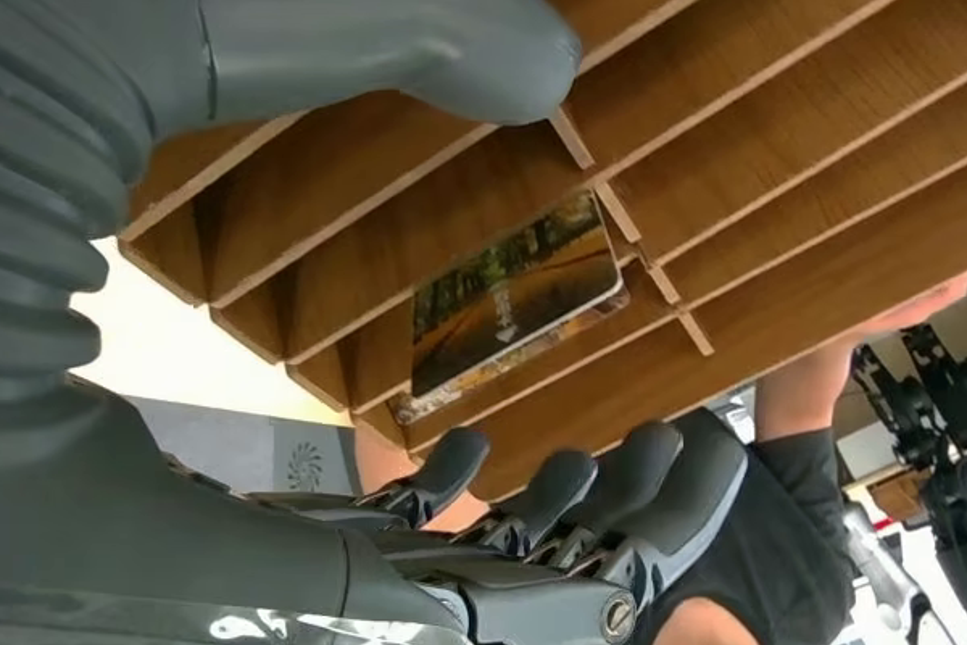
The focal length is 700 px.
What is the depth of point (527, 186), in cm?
16.9
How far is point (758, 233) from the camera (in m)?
0.190
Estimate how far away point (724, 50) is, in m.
0.153
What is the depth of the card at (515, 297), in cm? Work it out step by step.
Physical size: about 5.2 cm
Edges: (413, 356), (609, 244)
Apparent size = sqrt((609 - 413)^2 + (356 - 244)^2) = 226 px
Depth = focal length * physical size / apparent size = 700 * 5.2 / 226 = 16.1 cm
